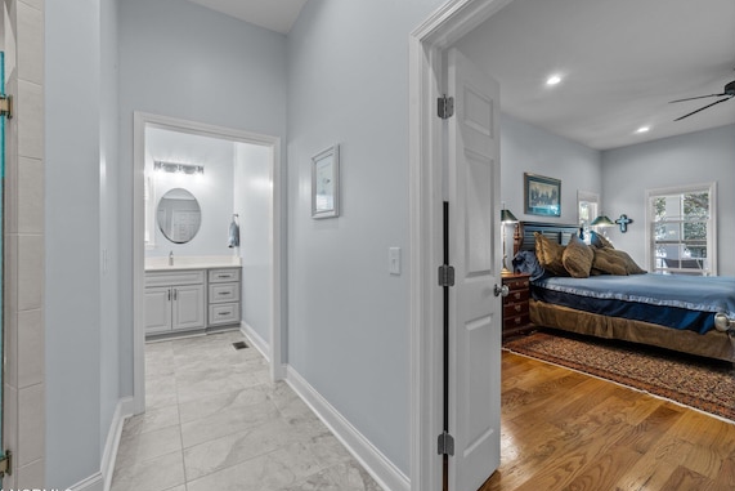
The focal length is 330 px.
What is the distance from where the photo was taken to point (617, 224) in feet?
19.3

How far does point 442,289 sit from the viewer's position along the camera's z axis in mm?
1435

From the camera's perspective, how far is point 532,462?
5.86 ft

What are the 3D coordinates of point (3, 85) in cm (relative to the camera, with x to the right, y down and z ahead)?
(-142, -62, 131)

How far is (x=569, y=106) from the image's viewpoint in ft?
13.8

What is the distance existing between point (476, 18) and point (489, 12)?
0.17 feet

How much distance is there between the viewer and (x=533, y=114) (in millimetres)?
4446

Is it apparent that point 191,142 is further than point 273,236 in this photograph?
Yes

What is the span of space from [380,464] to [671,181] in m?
6.54

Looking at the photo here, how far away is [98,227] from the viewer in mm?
1557

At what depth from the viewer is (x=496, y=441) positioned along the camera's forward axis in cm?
170

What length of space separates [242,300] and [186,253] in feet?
3.66

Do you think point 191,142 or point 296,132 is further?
point 191,142

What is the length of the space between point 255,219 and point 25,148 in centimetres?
268

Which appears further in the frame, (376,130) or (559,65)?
(559,65)

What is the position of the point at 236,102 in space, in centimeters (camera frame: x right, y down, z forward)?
(-106, -115, 269)

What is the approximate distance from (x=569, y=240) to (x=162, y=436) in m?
5.34

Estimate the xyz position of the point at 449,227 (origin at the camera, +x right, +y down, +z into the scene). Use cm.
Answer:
(36, -8, 143)

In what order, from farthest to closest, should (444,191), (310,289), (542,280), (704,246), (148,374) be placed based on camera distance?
(704,246) → (542,280) → (148,374) → (310,289) → (444,191)

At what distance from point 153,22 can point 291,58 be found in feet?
3.23

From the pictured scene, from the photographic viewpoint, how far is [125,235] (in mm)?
2329

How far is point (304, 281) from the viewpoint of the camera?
8.39 feet

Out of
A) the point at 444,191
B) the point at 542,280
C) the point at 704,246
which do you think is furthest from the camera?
the point at 704,246
